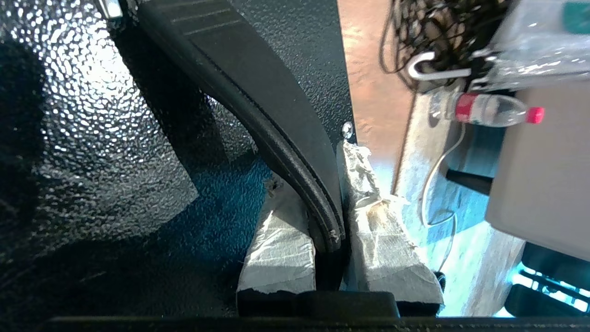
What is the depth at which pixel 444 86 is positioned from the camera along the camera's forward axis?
659 millimetres

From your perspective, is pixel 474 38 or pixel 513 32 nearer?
pixel 513 32

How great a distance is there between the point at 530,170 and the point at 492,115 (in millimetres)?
158

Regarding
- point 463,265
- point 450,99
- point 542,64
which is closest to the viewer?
point 542,64

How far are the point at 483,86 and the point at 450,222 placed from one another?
51.2cm

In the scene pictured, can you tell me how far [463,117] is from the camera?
65.4 centimetres

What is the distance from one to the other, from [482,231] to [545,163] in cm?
65.7

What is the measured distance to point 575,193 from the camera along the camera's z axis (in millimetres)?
589

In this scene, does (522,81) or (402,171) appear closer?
(522,81)

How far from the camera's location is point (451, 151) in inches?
31.64

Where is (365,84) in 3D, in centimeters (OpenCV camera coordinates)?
(13.4, -16.1, 57.9)

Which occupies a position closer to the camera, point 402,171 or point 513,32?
point 513,32

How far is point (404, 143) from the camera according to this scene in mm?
688

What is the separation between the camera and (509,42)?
0.513 m

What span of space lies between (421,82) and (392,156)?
0.172m

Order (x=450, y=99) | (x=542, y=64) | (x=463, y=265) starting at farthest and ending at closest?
(x=463, y=265), (x=450, y=99), (x=542, y=64)

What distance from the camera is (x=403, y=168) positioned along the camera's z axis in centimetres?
69.5

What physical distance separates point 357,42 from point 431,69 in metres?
0.203

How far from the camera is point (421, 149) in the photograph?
0.713m

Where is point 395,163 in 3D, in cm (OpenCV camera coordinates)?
(23.0, -0.8, 69.6)

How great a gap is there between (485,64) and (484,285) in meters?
1.323

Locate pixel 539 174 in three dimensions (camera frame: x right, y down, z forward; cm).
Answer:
(52.2, 1.7, 63.3)

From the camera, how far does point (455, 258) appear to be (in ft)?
3.459
